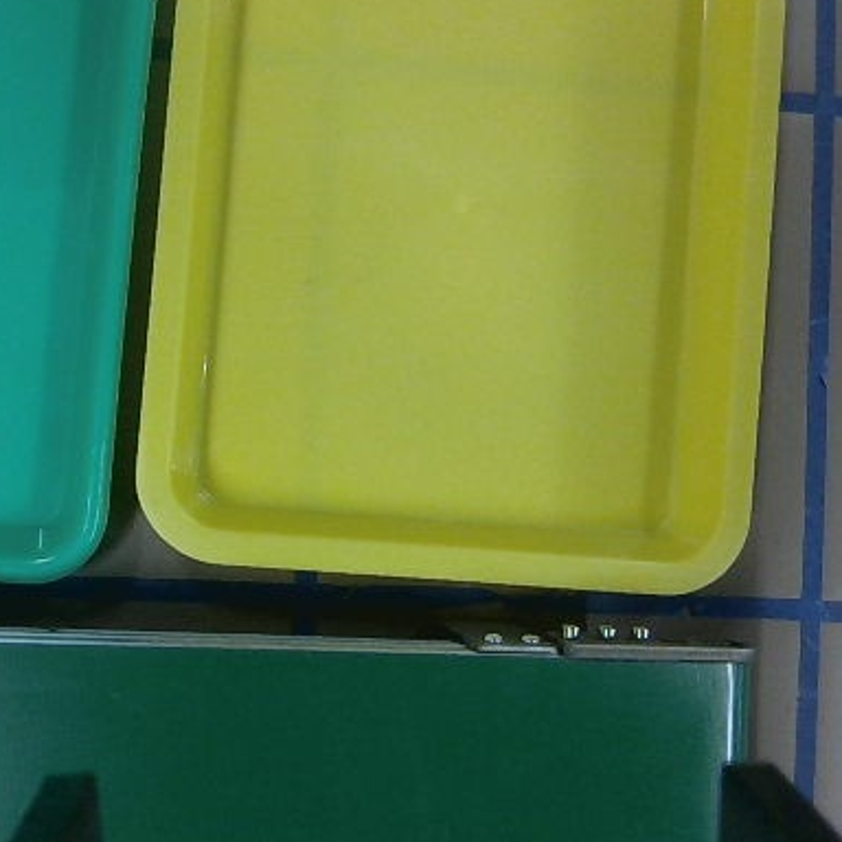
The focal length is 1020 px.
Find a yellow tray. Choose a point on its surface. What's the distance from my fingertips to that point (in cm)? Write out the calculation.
Where the fingertips would meet: pixel (401, 790), depth ≈ 16.0 cm
Yellow tray: pixel (461, 279), depth ≈ 45.8 cm
Forward = object depth - fingertip depth = 45.8 - 16.0 = 29.8 cm
Right of the fingertips ≈ 4.9 cm
Down from the fingertips ≈ -12.2 cm
Total distance = sqrt(forward^2 + right^2 + down^2) = sqrt(29.8^2 + 4.9^2 + (-12.2)^2) = 32.6 cm
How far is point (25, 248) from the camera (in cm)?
43.7
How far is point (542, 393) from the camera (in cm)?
46.1
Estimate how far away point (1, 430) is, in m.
0.434
